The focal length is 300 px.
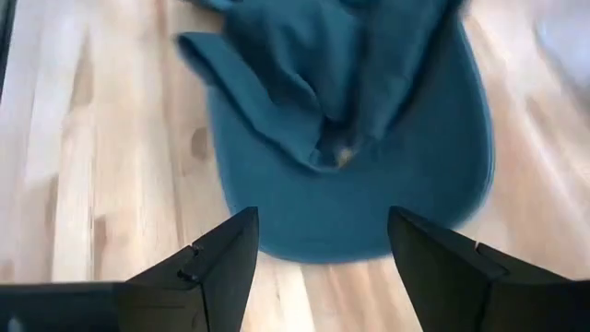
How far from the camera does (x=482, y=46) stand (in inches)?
8.95

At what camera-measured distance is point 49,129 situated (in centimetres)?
31.7

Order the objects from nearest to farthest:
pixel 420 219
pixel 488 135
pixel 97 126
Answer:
1. pixel 420 219
2. pixel 488 135
3. pixel 97 126

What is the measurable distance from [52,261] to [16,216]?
73 millimetres

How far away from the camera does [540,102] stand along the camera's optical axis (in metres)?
0.204

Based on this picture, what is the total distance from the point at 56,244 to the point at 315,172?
0.820 feet

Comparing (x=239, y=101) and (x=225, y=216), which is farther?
(x=225, y=216)

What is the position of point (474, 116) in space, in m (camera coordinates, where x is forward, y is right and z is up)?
(0.166, 0.097, 0.028)

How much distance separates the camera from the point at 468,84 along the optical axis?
16.8cm

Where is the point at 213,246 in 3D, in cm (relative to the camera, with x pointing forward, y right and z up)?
(7.2, -2.1, -1.9)

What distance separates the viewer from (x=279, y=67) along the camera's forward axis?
21.4cm

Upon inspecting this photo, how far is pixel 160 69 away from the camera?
30.4cm

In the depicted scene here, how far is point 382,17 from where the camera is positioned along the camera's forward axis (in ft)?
0.632

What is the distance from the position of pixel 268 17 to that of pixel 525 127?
0.637 feet

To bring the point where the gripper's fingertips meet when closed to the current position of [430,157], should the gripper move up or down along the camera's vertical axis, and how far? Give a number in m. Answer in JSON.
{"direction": "up", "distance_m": 0.024}

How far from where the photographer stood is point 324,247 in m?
0.201

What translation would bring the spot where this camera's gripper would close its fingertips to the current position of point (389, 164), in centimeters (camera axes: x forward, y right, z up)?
(8.3, 4.7, 2.0)

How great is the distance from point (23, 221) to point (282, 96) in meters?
0.284

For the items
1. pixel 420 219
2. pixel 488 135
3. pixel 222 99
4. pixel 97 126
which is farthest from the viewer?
pixel 97 126

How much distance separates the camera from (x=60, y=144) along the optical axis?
306mm

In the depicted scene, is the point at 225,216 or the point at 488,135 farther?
the point at 225,216

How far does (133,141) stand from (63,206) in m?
0.090

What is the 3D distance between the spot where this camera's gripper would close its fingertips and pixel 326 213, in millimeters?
94

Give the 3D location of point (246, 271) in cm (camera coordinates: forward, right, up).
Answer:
(8.7, -1.5, -3.0)

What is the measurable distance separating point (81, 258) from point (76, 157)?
0.337ft

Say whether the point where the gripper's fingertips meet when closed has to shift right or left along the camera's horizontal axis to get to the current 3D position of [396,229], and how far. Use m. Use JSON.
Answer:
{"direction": "right", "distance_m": 0.021}

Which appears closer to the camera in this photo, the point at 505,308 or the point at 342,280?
the point at 505,308
